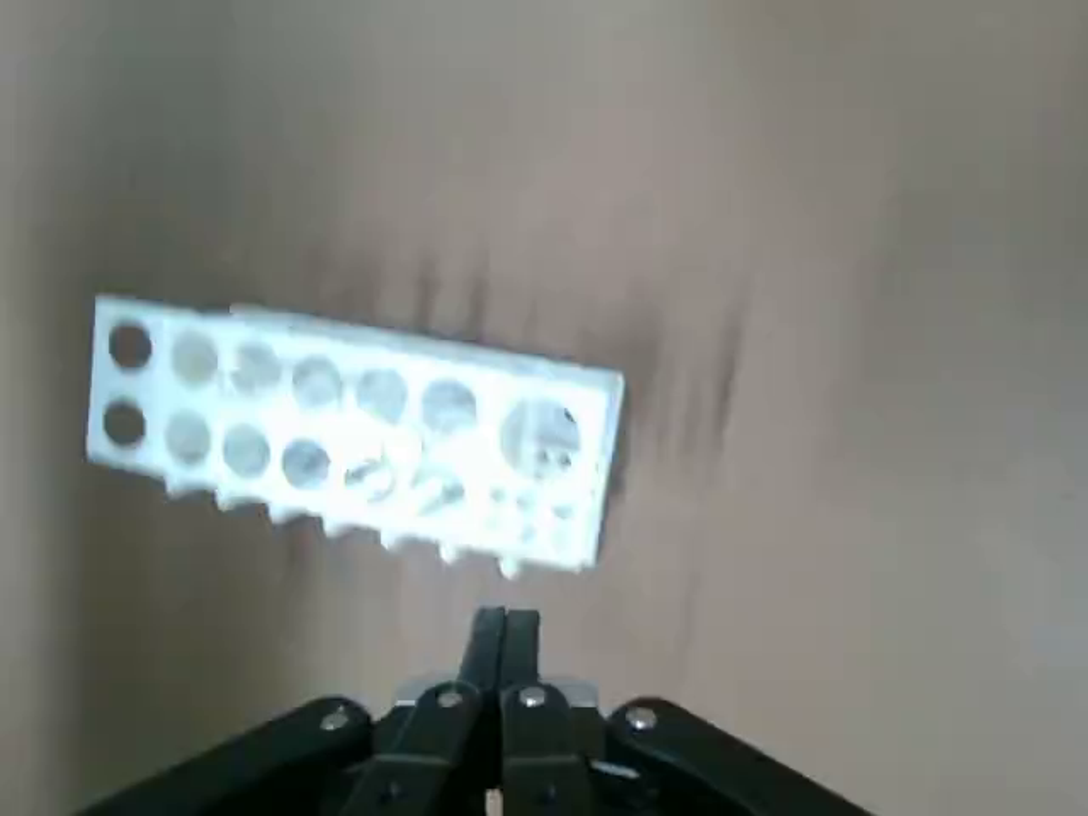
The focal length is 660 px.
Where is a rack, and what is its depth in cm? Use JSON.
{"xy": [351, 427], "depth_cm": 25.8}
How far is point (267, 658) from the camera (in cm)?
39.1
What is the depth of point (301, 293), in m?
0.361
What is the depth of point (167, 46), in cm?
36.2
